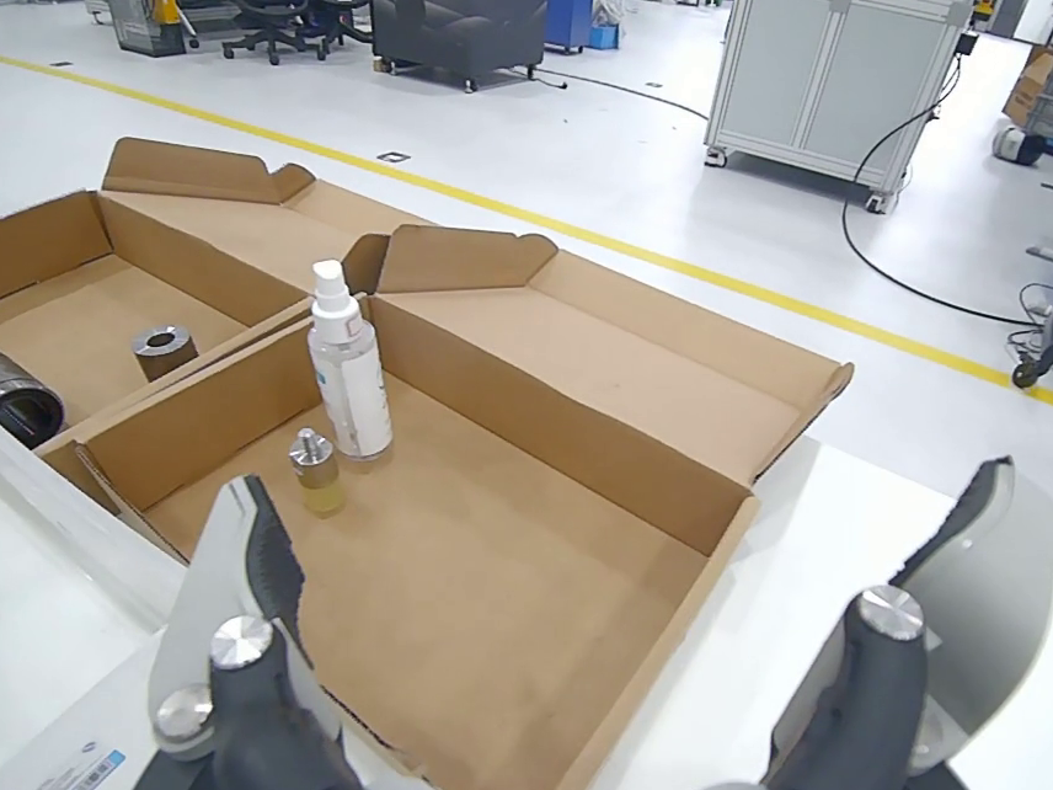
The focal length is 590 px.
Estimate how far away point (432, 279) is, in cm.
49.0
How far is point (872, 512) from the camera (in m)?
0.428
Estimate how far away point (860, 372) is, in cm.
165.0
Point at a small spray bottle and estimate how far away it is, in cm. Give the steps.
Location: (342, 342)
Edge pixels: (314, 366), (378, 353)
Apparent span = √((378 - 314)² + (366 - 353)²) = 65 px
Physical span ≈ 3.8 cm
Distance from the camera = focal length · physical span / apparent span = 590 · 3.8 / 65 = 34.5 cm
